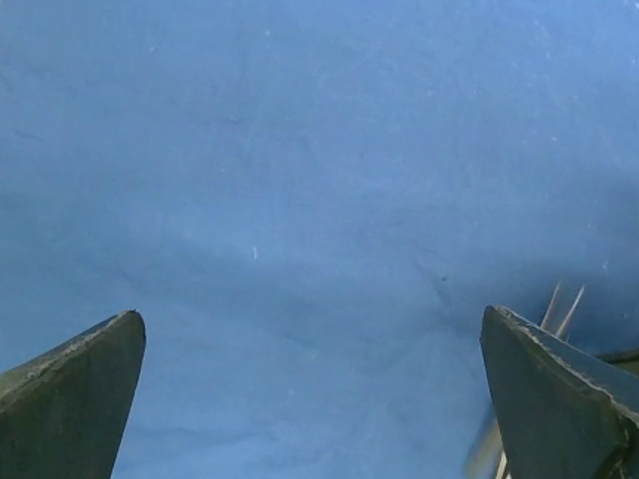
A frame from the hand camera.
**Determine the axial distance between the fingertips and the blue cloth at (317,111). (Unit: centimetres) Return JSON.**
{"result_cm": 16.2}

